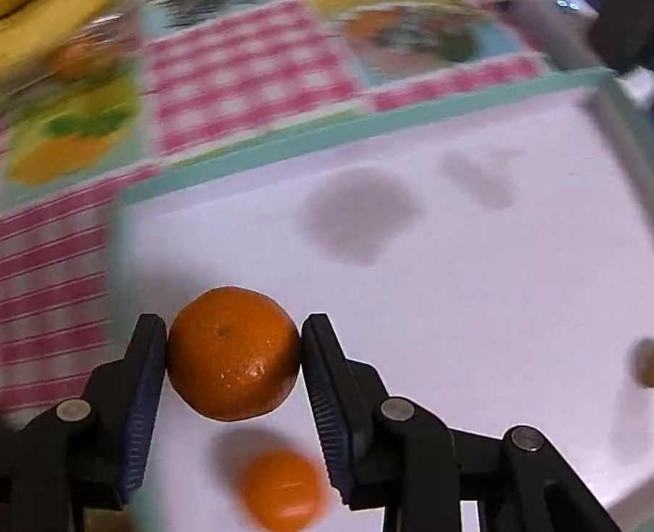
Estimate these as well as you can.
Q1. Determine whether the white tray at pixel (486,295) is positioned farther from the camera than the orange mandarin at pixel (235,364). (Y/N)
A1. Y

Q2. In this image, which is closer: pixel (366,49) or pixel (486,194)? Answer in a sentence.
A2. Pixel (486,194) is nearer.

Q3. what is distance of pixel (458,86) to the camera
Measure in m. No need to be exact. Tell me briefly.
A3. 0.24 m from the camera.

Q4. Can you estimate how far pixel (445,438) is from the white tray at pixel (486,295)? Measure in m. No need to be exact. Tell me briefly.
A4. Just about 0.14 m.

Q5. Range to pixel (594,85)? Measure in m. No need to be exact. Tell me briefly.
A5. Approximately 0.22 m.

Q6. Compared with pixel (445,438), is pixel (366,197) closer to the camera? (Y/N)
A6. N

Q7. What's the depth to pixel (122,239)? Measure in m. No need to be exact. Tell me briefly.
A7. 0.19 m.

